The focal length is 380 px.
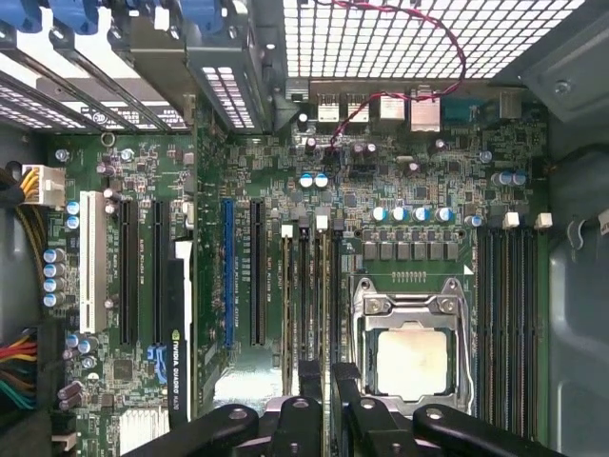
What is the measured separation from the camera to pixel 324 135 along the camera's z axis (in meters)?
0.24

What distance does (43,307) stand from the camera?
233mm

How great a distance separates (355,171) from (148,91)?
12.2 cm

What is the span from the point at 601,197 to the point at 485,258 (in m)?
0.07

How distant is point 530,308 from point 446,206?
0.08 metres

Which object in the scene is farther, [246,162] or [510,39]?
[246,162]

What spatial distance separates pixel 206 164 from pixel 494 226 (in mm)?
166

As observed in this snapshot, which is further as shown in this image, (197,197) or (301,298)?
(301,298)

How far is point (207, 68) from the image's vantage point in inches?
5.67

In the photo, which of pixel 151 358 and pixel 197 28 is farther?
pixel 151 358

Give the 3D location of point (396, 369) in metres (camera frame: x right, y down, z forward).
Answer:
(0.058, 0.084, 0.232)

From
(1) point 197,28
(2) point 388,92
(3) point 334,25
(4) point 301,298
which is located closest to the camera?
(1) point 197,28

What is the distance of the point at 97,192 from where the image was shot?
8.90 inches

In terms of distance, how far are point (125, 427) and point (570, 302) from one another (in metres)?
0.28

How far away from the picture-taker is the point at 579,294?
0.22 metres

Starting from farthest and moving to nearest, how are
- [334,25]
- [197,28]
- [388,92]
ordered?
1. [388,92]
2. [334,25]
3. [197,28]

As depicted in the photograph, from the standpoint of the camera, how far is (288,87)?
0.21 meters

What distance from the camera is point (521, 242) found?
23.7 centimetres

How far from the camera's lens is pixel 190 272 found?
0.560 feet

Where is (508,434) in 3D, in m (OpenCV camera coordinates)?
(0.053, 0.052, 0.096)

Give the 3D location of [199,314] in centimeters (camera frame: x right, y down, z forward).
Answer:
(-4.7, 3.7, 17.3)

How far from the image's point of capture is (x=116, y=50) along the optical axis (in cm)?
13.3

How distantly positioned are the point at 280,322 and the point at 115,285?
0.11 meters
